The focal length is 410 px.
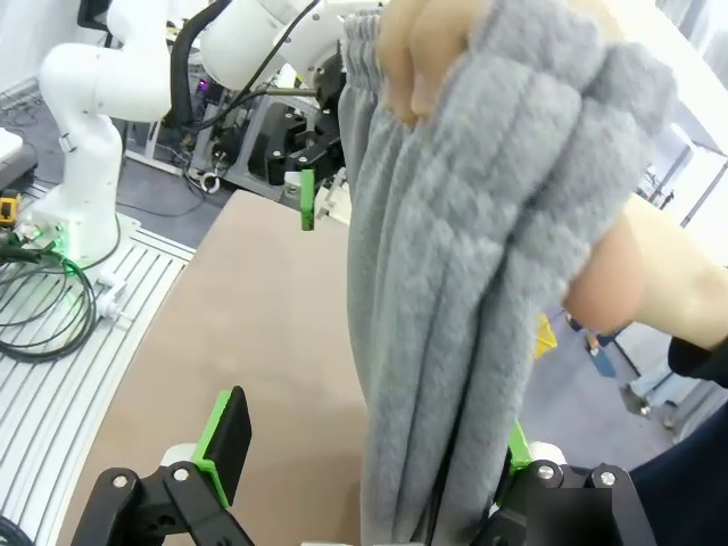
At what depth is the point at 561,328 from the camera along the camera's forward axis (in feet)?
10.275

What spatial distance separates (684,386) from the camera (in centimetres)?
258.5

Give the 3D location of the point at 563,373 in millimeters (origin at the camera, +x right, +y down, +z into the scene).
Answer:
(1397, 626, 2615)

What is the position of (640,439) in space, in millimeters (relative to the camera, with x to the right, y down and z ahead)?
(2073, 1164, 2442)

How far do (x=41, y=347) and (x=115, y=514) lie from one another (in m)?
0.638

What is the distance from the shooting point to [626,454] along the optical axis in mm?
2228

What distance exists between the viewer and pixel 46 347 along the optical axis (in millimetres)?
518

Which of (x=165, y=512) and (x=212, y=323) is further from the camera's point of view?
(x=212, y=323)

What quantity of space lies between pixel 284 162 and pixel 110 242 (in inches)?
24.90

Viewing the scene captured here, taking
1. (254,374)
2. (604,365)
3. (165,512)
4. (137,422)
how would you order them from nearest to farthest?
1. (165,512)
2. (137,422)
3. (254,374)
4. (604,365)

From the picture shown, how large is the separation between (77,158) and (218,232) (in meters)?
0.289

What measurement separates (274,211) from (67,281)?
0.443 meters

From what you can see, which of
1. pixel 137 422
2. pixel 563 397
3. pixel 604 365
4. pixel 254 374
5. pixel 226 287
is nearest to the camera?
pixel 137 422

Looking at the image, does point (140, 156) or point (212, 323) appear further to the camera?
point (140, 156)

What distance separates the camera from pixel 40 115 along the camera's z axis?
2.096 metres

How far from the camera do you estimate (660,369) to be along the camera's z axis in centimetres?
263.4

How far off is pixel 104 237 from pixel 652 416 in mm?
3806

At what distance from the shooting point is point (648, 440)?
2.475m

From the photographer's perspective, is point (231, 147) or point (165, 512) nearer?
point (165, 512)

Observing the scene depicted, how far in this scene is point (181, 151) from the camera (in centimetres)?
254.2

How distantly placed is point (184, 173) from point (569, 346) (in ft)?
10.264

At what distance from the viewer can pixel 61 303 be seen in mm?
590

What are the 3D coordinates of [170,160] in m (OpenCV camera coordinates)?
(-1.320, -0.839, 2.514)
